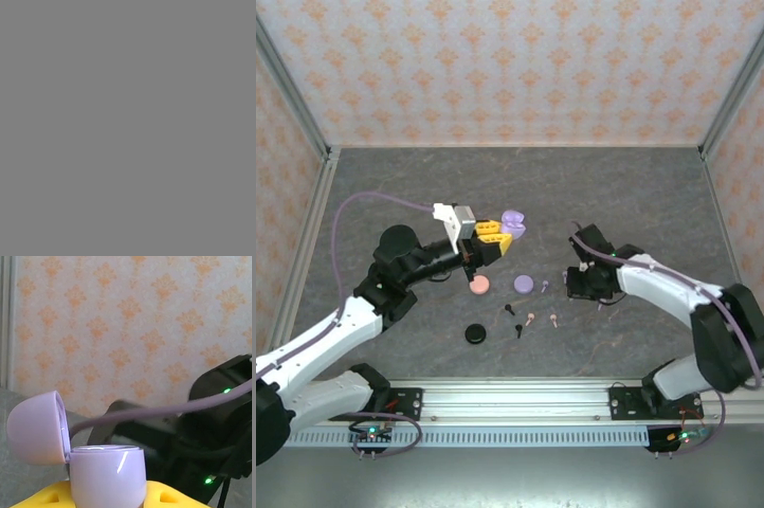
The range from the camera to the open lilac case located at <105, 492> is 0.072 m.
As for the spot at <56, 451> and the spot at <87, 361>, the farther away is the spot at <87, 361>.
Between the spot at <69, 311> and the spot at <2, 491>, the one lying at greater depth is the spot at <69, 311>.
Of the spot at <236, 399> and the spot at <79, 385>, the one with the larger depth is the spot at <79, 385>.
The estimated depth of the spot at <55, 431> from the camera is 0.075 m.
